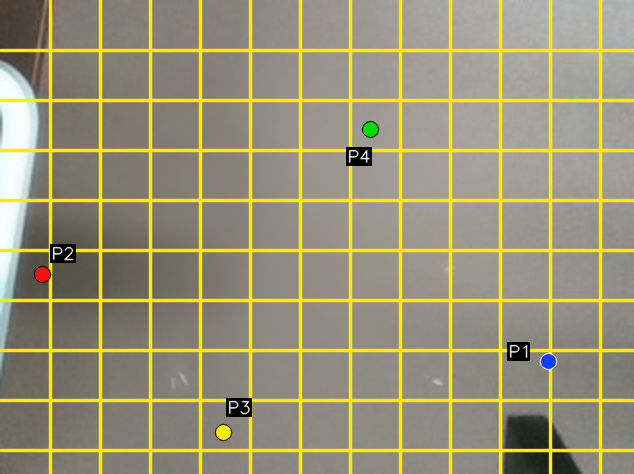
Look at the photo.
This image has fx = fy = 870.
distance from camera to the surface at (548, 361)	41.6 cm
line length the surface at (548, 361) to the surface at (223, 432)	15.6 cm
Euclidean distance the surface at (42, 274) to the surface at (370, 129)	16.1 cm
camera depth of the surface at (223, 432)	41.5 cm
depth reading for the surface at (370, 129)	38.5 cm
